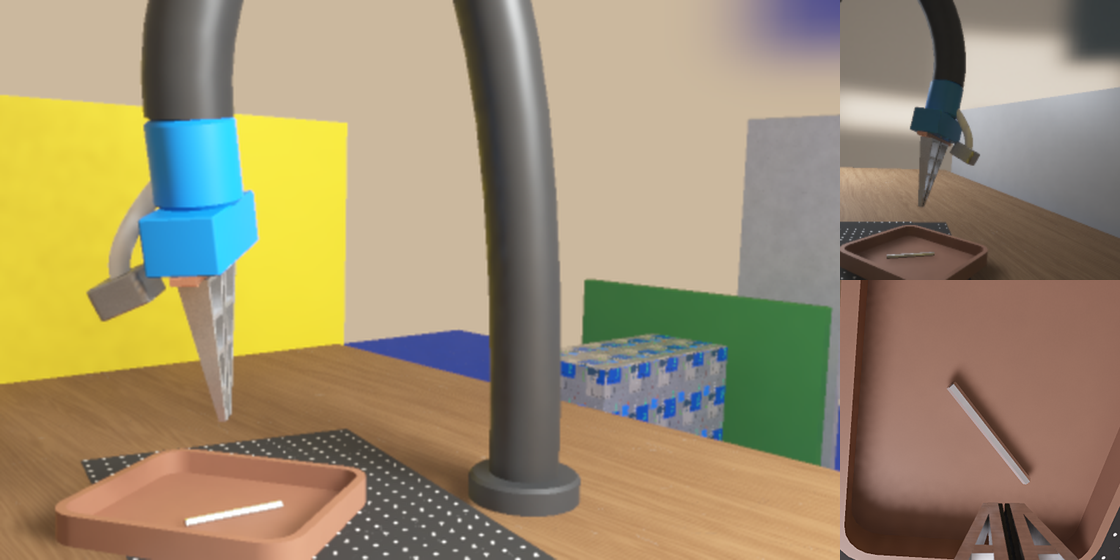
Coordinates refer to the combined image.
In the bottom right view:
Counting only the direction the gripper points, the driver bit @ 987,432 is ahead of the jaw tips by 2.9 inches.
